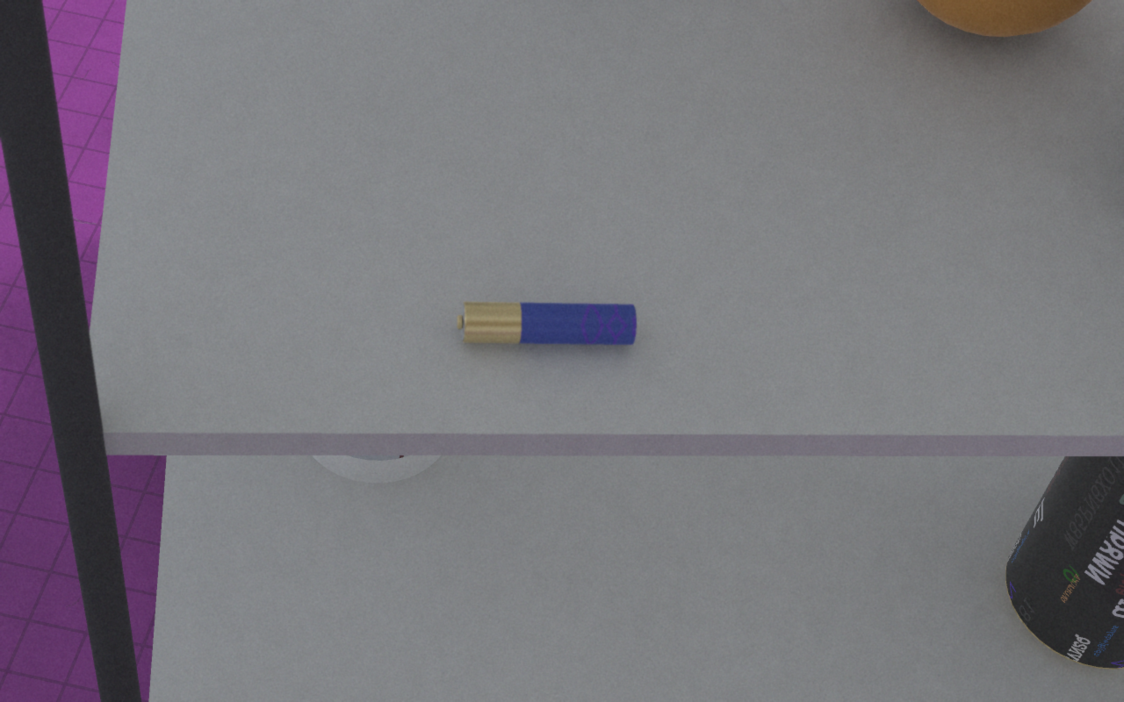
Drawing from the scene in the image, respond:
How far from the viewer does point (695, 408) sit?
0.447 meters

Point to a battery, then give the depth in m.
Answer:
(548, 323), 0.447 m

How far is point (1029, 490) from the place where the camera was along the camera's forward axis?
0.715 metres

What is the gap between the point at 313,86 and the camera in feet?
1.657

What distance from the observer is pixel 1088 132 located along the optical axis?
1.742 ft

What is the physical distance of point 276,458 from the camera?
2.241ft

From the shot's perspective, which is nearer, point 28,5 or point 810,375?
point 28,5

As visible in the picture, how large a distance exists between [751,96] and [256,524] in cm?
26.1

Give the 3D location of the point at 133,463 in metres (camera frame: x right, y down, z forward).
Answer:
(-0.165, 0.044, 0.685)

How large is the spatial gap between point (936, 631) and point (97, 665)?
321 mm

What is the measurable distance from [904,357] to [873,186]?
0.206ft

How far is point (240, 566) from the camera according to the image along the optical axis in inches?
25.62

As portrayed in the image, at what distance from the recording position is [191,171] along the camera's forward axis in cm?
47.9

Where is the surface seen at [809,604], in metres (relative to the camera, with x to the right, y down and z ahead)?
(0.093, 0.095, 0.669)

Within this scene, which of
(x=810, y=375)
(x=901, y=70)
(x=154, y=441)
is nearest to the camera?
(x=154, y=441)

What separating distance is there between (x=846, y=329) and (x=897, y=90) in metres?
0.100

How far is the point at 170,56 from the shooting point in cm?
50.6

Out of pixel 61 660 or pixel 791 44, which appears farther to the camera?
pixel 61 660
